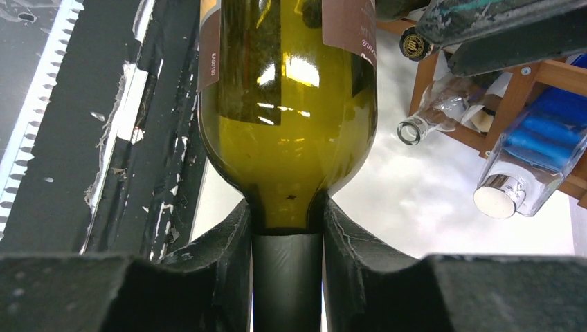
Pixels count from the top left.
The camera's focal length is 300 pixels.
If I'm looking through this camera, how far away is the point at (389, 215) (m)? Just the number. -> 0.384
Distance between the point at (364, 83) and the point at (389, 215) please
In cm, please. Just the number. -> 30.7
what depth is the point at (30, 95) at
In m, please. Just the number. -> 0.239
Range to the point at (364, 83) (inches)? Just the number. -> 4.3
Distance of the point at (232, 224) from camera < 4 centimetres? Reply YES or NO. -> NO
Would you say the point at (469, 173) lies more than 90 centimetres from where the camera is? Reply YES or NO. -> NO
